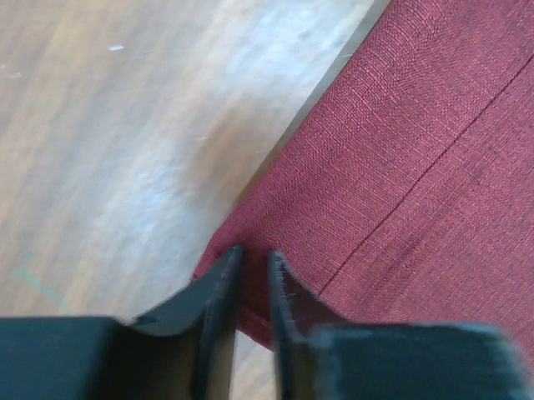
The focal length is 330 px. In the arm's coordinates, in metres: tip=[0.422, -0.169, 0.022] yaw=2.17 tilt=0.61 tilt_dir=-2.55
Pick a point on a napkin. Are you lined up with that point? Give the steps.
Napkin: pixel (400, 167)
Spot straight below the gripper: (254, 253)
Gap right in the image ≈ 0.065 m
Gap up in the image ≈ 0.040 m
Image right, in the arm's axes = (cos(yaw), sin(yaw)) = (cos(2.17), sin(2.17)) = (-0.564, 0.826)
Image up, in the arm's axes = (-sin(yaw), cos(yaw)) = (-0.826, -0.564)
Move = gap right × image right + gap up × image up = 0.065 × (-0.564, 0.826) + 0.040 × (-0.826, -0.564) = (-0.070, 0.031) m
New position = tip + move = (0.422, -0.169) + (-0.070, 0.031) = (0.352, -0.138) m
Length of the move = √((-0.070)² + 0.031²) = 0.077 m
Lined up (within 0.02 m)? 0.077 ≥ 0.02, so no
